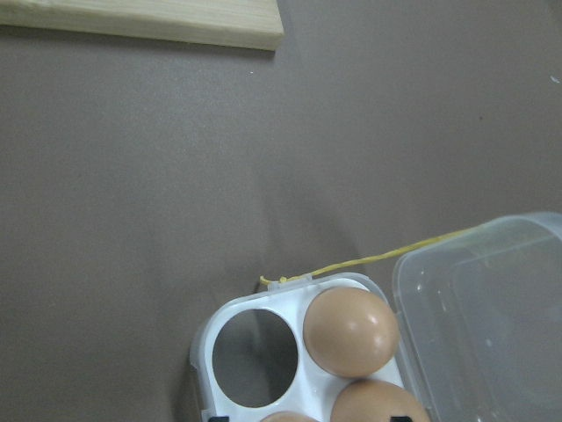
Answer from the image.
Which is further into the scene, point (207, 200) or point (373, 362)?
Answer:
Of point (207, 200) and point (373, 362), the more distant from the viewpoint is point (207, 200).
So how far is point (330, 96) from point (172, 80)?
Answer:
Taking depth into account, point (330, 96) and point (172, 80) are 4.4 in apart.
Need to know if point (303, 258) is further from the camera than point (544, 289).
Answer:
Yes.
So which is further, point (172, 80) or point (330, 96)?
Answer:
Comparing how far point (172, 80) and point (330, 96) are from the camera, the farther is point (330, 96).
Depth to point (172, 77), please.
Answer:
From the lens, point (172, 77) is about 9.9 in away.
